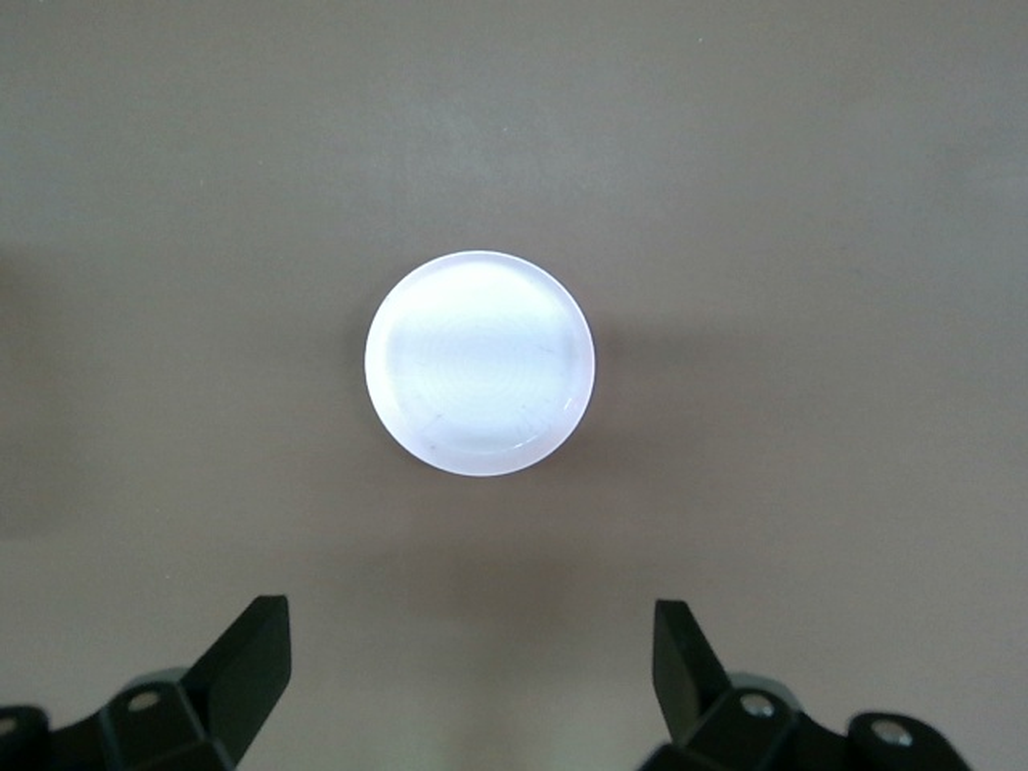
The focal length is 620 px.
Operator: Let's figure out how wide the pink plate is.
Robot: The breadth of the pink plate is about 187 millimeters.
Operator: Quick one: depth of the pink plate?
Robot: From the lens, the pink plate is about 515 millimeters away.
